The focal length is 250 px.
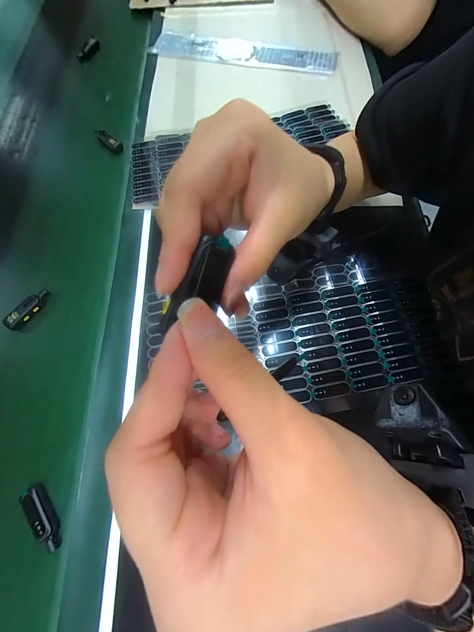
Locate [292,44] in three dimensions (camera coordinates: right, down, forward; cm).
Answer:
(11.2, -54.9, 49.6)

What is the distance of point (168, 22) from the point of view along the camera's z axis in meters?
0.483

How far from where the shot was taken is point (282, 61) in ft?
1.407

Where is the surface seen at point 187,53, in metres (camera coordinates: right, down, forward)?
(-0.091, -0.477, 0.447)

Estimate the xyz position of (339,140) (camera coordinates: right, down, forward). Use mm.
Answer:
(108, -183, 257)

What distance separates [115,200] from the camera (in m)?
0.999

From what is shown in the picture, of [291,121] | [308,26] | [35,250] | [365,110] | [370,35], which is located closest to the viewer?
[365,110]

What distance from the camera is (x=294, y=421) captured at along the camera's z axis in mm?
63

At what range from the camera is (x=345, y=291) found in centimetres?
29.0

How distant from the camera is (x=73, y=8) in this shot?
0.509 metres

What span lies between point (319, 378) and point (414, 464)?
137mm

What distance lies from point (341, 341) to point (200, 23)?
2.274ft

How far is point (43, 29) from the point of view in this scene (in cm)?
67.4

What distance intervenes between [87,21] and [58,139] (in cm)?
48.2

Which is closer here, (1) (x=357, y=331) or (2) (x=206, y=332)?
(2) (x=206, y=332)

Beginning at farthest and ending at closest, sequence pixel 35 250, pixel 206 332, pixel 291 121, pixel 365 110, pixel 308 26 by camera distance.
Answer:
pixel 35 250 > pixel 308 26 > pixel 291 121 > pixel 365 110 > pixel 206 332

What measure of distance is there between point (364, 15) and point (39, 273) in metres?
1.388

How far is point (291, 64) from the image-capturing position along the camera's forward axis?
0.430 m

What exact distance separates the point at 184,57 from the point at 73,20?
32.7 centimetres

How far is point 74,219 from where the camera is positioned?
1.059 m

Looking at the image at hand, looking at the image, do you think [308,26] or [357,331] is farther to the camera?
[308,26]

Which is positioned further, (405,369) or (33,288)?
(33,288)
